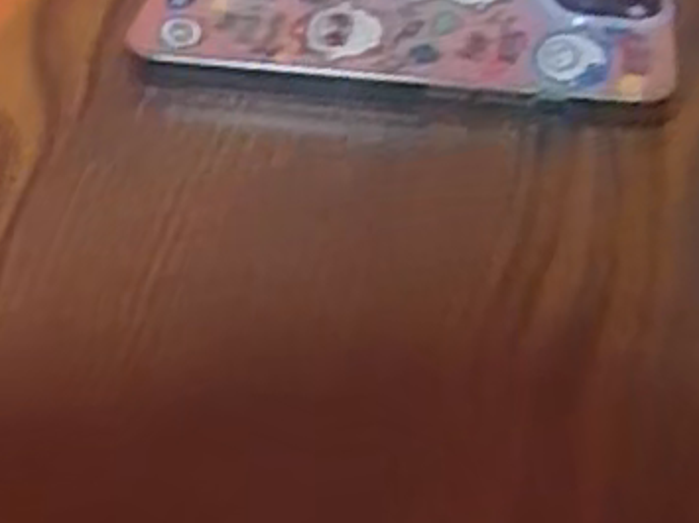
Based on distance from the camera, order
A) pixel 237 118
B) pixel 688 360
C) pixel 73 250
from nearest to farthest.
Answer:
pixel 688 360 → pixel 73 250 → pixel 237 118

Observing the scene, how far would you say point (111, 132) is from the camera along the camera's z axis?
0.339 metres

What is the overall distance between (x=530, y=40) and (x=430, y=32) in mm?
26

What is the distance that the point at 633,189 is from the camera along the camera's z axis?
313 millimetres

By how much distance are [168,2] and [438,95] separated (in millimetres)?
76

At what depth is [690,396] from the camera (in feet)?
0.876

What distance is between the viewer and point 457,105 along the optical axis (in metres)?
0.331

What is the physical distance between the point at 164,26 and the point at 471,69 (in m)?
0.080

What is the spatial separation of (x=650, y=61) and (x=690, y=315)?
0.270 feet

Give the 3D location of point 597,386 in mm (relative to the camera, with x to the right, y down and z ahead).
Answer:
(50, 25, 269)

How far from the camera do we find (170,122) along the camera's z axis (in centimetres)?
33.9

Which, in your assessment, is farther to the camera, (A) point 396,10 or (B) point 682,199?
(A) point 396,10

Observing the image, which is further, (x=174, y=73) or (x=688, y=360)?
(x=174, y=73)

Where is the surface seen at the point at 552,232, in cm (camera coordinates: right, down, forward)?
(4.6, -0.6, 30.2)

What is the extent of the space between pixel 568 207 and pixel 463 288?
39 mm

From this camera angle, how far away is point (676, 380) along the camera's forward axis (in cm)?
27.0

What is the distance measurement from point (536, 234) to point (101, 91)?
12.2cm

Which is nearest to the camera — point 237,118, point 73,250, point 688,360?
point 688,360

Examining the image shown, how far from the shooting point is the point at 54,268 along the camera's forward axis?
30.0cm

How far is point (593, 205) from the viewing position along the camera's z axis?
30.9 cm

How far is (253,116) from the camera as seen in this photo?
0.339 meters

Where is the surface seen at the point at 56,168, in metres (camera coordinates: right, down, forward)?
(-0.071, -0.023, 0.328)
